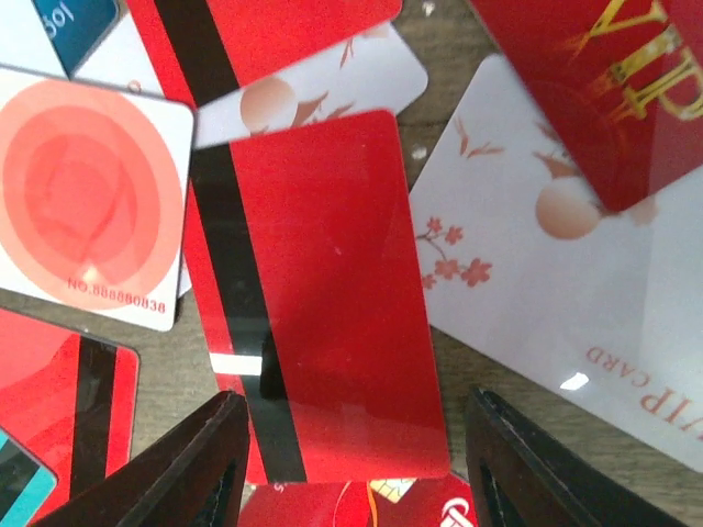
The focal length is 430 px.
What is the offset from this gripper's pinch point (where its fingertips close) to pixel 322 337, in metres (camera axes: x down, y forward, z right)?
(-0.017, 0.004, -0.008)

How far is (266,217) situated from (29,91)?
63 mm

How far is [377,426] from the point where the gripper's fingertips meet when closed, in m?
0.01

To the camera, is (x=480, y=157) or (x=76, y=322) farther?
(x=76, y=322)

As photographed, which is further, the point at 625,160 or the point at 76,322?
the point at 76,322

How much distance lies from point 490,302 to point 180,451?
0.07 meters

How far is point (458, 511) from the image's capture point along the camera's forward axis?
0.10 metres

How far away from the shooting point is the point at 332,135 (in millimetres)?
89

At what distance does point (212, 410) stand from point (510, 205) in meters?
0.07

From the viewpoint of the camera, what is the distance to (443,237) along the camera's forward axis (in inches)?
3.54

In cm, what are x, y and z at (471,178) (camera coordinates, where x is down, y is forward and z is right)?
(-1.7, 8.7, 2.5)

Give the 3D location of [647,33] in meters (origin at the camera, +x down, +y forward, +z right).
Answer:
(-0.041, 0.076, 0.053)

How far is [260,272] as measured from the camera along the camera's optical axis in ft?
0.32

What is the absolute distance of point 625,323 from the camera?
8.7cm

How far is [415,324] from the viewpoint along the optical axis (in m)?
0.10

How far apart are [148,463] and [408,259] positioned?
6.0 cm

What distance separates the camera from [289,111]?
9.0 cm

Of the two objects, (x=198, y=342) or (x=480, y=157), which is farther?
(x=198, y=342)

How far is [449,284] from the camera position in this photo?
9.2 cm

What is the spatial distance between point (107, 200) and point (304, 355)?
0.06 m

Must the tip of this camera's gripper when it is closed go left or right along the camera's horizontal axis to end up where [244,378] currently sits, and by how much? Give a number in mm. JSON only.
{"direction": "left", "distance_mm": 27}

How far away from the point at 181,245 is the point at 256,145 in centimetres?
3.0

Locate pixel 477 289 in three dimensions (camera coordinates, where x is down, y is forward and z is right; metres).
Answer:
(0.006, 0.091, 0.027)

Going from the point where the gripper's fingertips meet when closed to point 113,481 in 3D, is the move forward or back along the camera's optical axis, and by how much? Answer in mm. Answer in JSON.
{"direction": "back", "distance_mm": 37}

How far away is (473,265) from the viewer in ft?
0.30
